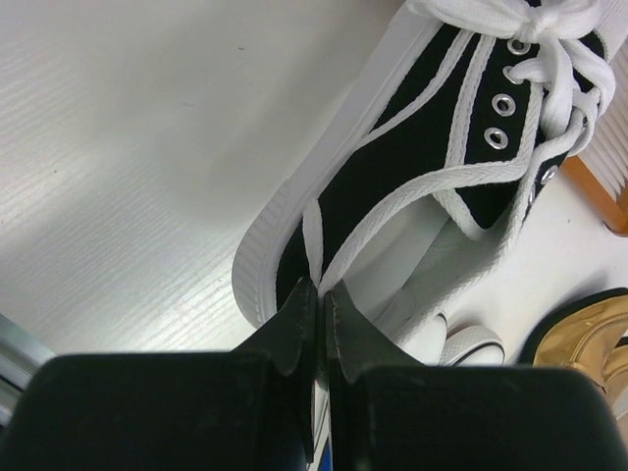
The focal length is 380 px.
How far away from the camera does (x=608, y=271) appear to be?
1.701 ft

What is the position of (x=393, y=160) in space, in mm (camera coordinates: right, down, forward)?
(26, -26, 132)

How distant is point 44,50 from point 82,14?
1.09 inches

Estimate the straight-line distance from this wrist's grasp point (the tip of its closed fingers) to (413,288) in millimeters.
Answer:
37

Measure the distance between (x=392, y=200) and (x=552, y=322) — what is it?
45.1cm

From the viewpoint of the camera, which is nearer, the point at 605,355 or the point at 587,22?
the point at 587,22

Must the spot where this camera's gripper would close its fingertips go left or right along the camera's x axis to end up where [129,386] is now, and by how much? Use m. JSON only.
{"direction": "left", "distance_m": 0.017}

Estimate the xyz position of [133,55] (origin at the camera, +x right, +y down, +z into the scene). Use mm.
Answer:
(-105, -103, 216)

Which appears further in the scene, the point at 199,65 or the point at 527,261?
the point at 527,261

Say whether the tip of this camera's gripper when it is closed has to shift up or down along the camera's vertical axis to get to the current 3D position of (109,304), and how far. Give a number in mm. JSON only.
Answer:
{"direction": "down", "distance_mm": 25}

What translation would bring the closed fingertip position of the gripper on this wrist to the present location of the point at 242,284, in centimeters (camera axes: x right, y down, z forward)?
(-3.1, 0.0, 0.2)

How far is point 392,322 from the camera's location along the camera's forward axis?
0.493 ft

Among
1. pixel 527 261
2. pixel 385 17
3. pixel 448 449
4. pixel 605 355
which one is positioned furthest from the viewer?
pixel 605 355

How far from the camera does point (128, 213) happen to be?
0.236 meters

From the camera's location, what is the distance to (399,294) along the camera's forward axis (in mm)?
155

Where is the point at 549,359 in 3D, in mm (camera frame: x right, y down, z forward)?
(271, 146, 447)

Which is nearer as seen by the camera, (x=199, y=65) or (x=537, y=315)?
(x=199, y=65)

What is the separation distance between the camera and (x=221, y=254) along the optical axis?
27.0cm

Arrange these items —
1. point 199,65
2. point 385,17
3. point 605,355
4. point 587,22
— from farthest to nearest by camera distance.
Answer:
1. point 605,355
2. point 385,17
3. point 199,65
4. point 587,22

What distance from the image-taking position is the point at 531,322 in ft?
1.530

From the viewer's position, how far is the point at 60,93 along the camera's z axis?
20.6 centimetres

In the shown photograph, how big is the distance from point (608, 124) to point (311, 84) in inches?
14.27

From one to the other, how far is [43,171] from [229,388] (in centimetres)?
23.6

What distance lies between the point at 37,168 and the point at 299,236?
171 mm

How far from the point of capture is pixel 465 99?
0.443ft

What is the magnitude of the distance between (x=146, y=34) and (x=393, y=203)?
0.608 ft

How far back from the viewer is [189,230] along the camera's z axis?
255 mm
